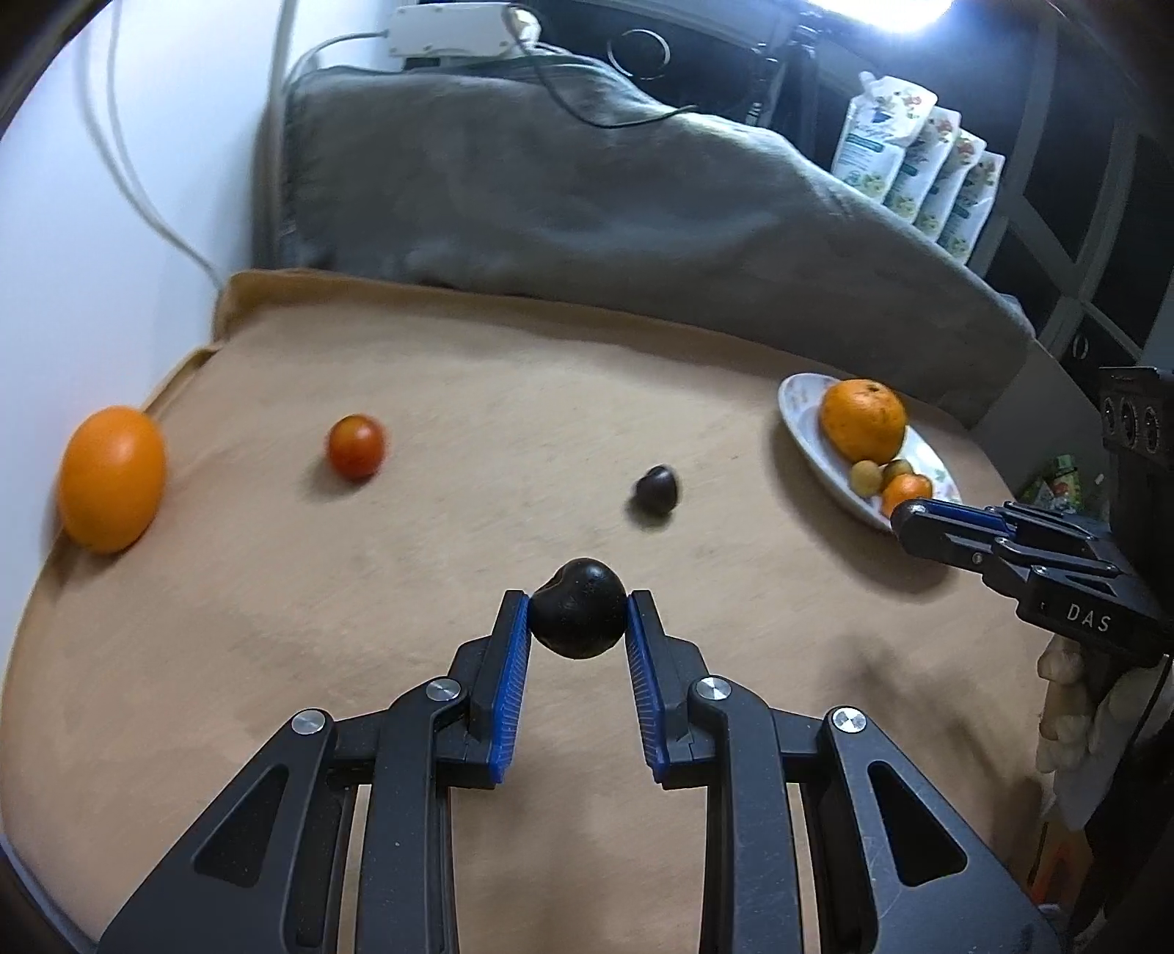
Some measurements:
Prompt: If I tell a helper to swap the small red tomato located at column 356, row 439 with the dark round fruit located at column 577, row 617, in which direction would they carry the dark round fruit located at column 577, row 617 across the image, left or right?
Response: Left.

Prompt: In which direction, leftward or rightward from the camera, would a sideways sweep of the dark round fruit located at column 577, row 617 bring it into contact with the small red tomato located at column 356, row 439?
Response: Leftward.

Prompt: Scrolling through this picture from its upper end, which of the small red tomato located at column 356, row 439 or the dark round fruit located at column 577, row 617 do you come across first?
Response: The small red tomato.

Prompt: If the tan cloth located at column 275, row 591 were shoved to the left across the picture, would it head toward the middle or the edge?
Response: The edge.

